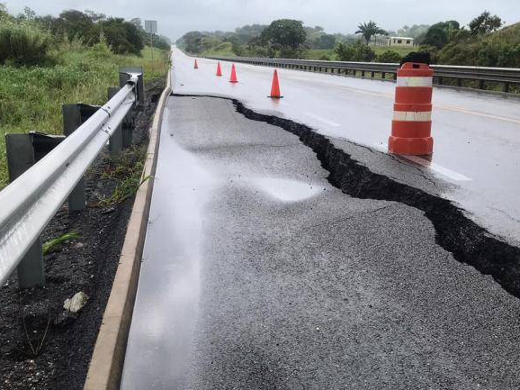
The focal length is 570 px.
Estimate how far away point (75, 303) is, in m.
3.13
